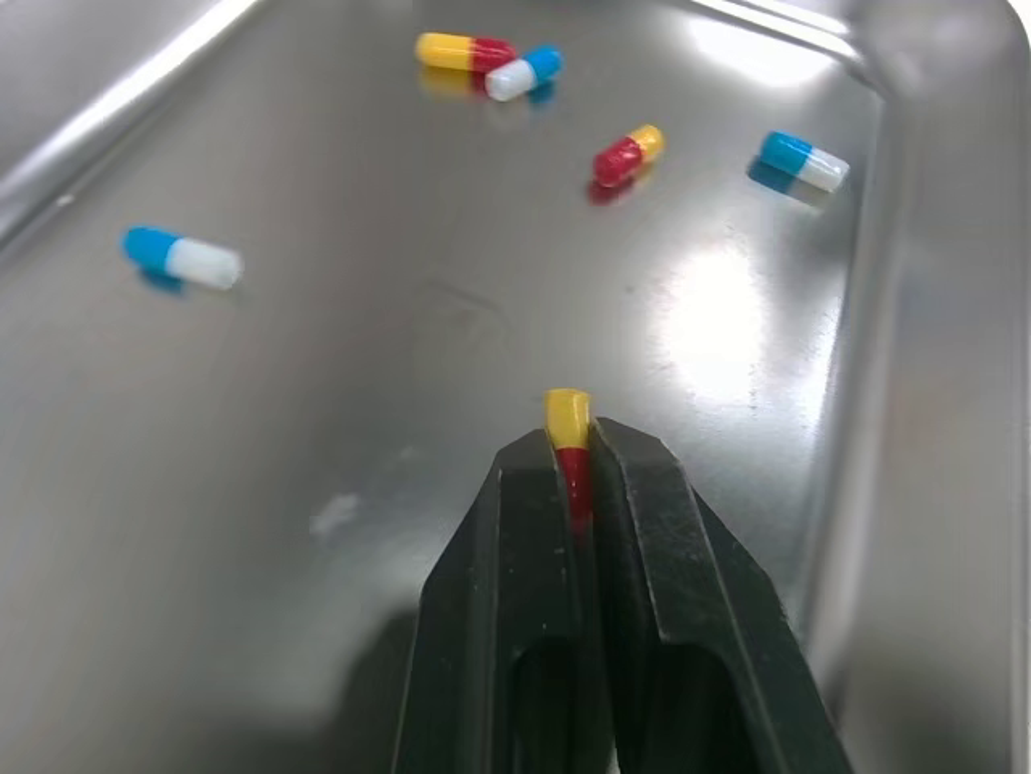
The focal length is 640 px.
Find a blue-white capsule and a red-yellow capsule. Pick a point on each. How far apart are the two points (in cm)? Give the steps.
Blue-white capsule: at (790, 153), depth ≈ 14.7 cm
Red-yellow capsule: at (456, 52), depth ≈ 15.2 cm
Gap across the image ≈ 8.3 cm
Depth gap = 15.2 − 14.7 = 0.5 cm
Distance = √(gap across the image² + depth gap²) = √(8.3² + 0.5²) = 8.3 cm
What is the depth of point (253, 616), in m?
0.091
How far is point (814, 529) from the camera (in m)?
0.105
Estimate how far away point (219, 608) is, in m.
0.092
